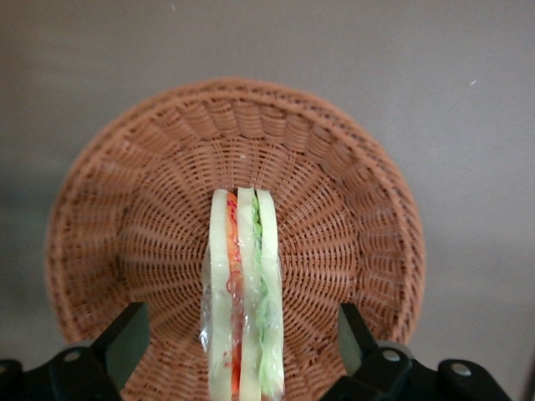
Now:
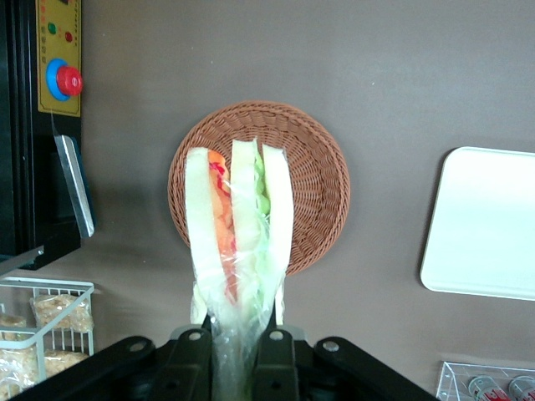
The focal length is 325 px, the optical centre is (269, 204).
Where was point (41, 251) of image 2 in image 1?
out of view
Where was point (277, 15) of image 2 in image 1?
out of view
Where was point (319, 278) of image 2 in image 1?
out of view
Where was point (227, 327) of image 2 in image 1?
moved
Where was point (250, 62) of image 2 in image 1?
[246, 15]
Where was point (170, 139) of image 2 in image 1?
[77, 144]
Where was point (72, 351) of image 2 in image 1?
out of view
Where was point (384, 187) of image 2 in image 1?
[470, 276]
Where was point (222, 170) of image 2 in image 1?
moved
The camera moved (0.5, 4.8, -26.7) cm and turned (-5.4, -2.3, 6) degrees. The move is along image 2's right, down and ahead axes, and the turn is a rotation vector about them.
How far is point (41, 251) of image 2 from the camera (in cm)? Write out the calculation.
In image 1: out of view, so can't triangulate
Depth ≈ 46.5 cm
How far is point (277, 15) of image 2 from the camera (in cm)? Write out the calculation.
In image 1: out of view, so can't triangulate
Depth ≈ 50.9 cm
